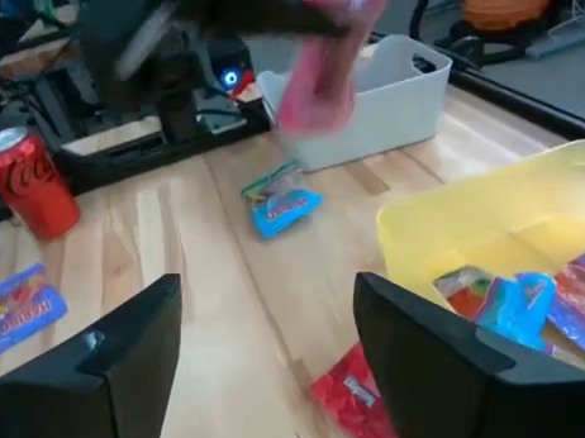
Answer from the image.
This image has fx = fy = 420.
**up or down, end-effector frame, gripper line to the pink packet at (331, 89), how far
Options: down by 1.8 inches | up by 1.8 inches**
up by 1.8 inches

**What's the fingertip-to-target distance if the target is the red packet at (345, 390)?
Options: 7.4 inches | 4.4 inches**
7.4 inches

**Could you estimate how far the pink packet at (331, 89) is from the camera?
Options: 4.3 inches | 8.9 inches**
8.9 inches

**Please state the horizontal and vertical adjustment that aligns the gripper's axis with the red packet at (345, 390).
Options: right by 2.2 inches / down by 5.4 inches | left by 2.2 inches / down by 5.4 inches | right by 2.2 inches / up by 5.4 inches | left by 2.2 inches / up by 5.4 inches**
right by 2.2 inches / down by 5.4 inches

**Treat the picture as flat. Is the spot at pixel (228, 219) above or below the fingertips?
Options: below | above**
above

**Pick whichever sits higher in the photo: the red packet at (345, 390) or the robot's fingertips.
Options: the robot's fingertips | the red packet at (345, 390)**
the robot's fingertips

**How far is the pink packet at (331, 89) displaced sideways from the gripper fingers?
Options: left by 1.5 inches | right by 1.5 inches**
right by 1.5 inches

